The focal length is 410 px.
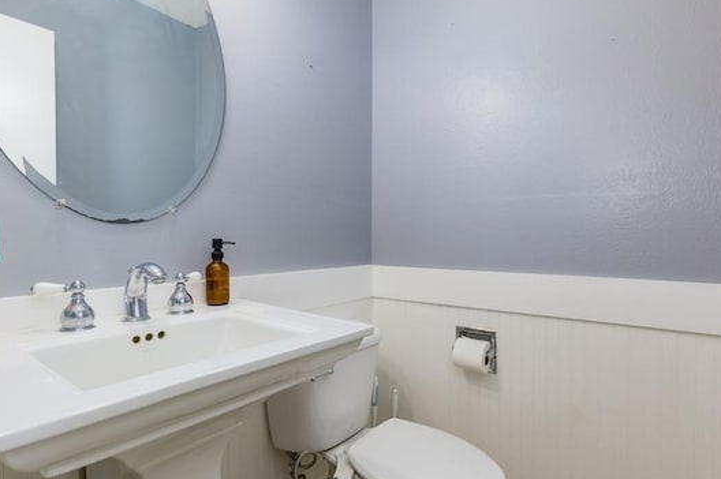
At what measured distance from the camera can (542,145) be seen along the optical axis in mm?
1260

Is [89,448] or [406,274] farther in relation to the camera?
[406,274]

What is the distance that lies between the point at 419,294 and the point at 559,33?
954 millimetres

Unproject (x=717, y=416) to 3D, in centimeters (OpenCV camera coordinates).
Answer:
(92, 46, 98)

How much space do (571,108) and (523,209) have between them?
1.07 ft

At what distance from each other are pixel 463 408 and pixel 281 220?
91 centimetres

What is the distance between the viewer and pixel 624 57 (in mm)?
1131

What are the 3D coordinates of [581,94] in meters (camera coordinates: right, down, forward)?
(0.66, -0.43, 1.19)

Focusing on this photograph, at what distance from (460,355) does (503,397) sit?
0.66 feet

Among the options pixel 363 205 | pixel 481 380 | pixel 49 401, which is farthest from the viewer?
pixel 363 205

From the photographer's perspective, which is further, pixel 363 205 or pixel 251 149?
pixel 363 205

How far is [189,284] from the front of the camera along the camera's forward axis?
107cm

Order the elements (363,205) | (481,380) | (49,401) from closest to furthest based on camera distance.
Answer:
(49,401), (481,380), (363,205)

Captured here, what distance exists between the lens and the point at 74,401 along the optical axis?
499 millimetres

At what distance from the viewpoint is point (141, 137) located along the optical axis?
1048 mm

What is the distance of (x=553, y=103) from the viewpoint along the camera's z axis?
1.24 metres

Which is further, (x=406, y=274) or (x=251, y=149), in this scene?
(x=406, y=274)

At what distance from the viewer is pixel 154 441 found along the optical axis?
2.05ft

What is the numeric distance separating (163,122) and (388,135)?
815 mm

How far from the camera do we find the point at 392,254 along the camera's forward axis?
1.61m

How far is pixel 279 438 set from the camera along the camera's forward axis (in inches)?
47.9

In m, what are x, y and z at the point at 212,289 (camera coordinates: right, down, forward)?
(-0.38, 0.13, 1.08)

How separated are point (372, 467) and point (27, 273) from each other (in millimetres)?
870
